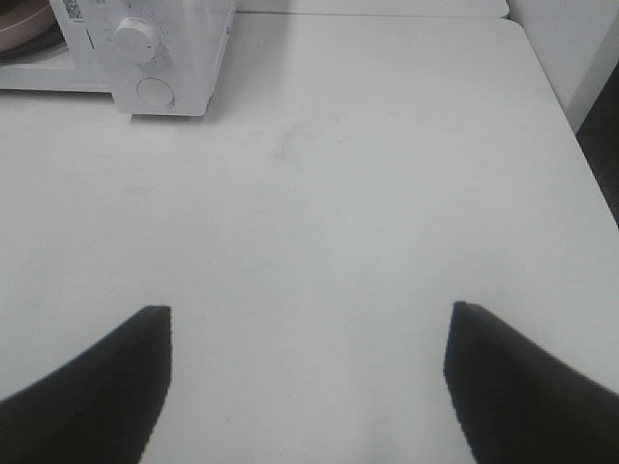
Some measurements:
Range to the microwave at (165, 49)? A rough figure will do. 46 cm
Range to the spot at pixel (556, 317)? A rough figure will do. 39 cm
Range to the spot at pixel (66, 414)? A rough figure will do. 7 cm
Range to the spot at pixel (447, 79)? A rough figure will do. 60 cm
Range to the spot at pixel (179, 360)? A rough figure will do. 36 cm
